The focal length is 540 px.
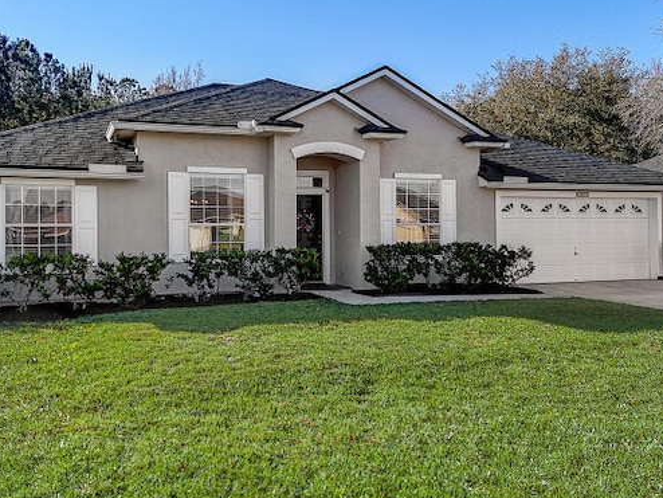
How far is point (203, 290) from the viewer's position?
1144cm

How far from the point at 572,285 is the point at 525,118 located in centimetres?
1963

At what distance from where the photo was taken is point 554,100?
3144 centimetres

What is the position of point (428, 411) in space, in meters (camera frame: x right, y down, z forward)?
(0.89, 1.50, 5.15)

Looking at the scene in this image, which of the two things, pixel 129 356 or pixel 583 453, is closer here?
pixel 583 453

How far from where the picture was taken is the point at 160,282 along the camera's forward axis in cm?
1177

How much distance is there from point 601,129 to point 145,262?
28253 mm

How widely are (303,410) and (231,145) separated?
843 centimetres

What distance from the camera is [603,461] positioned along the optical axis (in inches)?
168

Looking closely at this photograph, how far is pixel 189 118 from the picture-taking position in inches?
466

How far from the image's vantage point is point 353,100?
1327cm

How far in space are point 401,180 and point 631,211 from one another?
7649 millimetres

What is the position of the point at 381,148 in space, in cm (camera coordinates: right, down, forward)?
(125, -252, 1356)

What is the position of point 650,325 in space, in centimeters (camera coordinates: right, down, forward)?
(513, 122, 916)

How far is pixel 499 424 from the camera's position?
16.0 ft

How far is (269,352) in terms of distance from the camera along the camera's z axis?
22.3 ft

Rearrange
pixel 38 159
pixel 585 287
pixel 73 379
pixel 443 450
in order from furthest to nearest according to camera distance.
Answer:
pixel 585 287
pixel 38 159
pixel 73 379
pixel 443 450

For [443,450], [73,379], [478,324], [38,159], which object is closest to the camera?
[443,450]

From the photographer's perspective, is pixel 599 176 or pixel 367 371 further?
pixel 599 176

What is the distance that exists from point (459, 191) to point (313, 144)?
4329mm

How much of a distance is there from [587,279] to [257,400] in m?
13.4

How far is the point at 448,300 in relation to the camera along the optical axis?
11.5m

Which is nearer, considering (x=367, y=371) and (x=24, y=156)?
(x=367, y=371)
